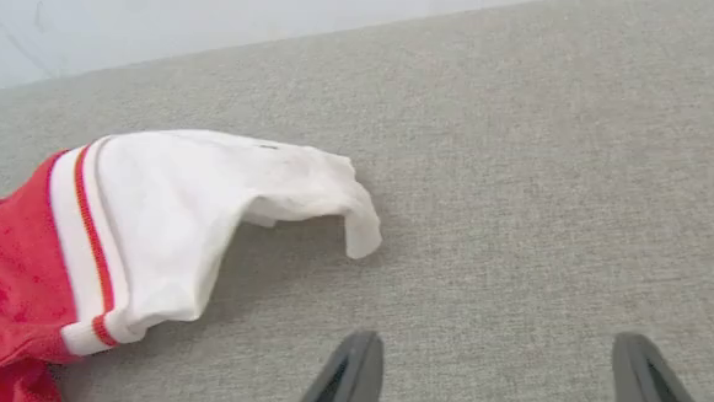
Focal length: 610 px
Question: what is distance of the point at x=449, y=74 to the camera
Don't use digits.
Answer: Three hundred sixteen millimetres.

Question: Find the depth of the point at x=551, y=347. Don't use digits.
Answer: One hundred seventy-four millimetres.

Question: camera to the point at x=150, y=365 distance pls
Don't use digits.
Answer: Two hundred fifteen millimetres.

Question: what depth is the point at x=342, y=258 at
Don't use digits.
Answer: Two hundred twenty-seven millimetres.

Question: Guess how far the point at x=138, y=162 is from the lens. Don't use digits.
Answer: Two hundred twenty-two millimetres.

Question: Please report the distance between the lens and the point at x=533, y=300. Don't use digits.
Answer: One hundred eighty-eight millimetres.

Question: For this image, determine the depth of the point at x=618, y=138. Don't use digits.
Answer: Two hundred thirty-eight millimetres.

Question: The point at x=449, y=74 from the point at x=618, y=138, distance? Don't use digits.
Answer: One hundred five millimetres.

